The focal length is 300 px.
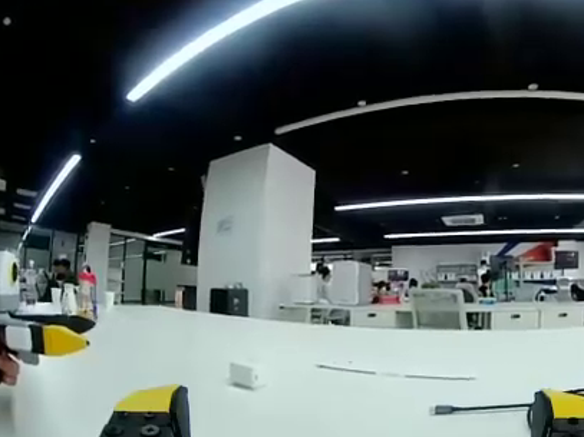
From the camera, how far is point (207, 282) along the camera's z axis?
364.0 centimetres

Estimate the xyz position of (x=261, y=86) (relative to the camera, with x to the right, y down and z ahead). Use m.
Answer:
(-0.347, -1.298, 2.787)

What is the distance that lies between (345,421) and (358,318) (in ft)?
7.653

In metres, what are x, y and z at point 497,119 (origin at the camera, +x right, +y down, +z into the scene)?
(2.168, -1.207, 2.673)

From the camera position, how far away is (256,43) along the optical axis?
2240 millimetres

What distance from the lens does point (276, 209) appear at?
11.766ft

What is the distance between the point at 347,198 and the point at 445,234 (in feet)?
6.248

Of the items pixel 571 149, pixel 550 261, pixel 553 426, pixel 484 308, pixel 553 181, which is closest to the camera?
pixel 553 426

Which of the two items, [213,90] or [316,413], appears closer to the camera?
[316,413]

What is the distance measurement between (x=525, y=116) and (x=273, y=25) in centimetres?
272.2

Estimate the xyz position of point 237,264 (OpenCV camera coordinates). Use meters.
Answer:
(-0.634, 0.506, 3.418)

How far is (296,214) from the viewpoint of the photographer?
3918 mm

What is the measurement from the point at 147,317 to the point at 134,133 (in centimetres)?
305.9

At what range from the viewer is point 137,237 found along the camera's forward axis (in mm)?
6436

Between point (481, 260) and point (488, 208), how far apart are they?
0.997 metres

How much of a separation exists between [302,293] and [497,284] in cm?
409.7

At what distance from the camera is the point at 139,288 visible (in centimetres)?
607.5

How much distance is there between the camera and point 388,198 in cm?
508.0

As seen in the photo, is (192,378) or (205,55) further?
(205,55)

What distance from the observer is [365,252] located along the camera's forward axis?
5.451 metres

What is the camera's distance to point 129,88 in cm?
246.9

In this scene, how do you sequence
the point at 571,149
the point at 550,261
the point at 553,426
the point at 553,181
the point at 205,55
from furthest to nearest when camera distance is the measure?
the point at 550,261 > the point at 553,181 > the point at 571,149 > the point at 205,55 > the point at 553,426

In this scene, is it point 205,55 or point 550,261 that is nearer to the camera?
point 205,55
